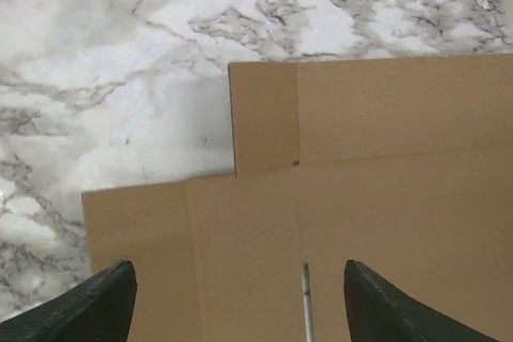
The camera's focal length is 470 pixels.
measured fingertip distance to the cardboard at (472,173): 22.4cm
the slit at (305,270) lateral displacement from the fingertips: 3.5cm to the right
